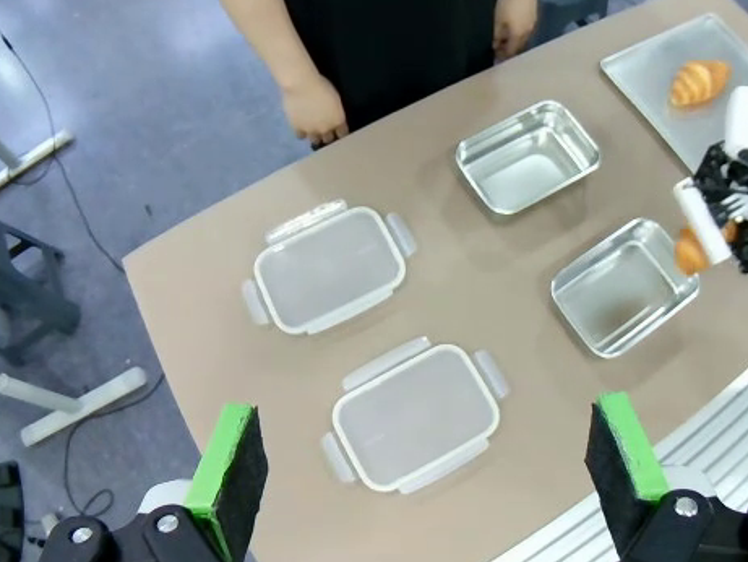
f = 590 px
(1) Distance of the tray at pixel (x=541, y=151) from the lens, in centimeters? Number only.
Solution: 85.3
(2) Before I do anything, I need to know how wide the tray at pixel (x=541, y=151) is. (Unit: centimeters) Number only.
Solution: 12.4
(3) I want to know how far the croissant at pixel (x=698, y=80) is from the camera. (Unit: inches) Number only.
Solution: 33.6
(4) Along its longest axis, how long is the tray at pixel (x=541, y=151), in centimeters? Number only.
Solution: 18.3
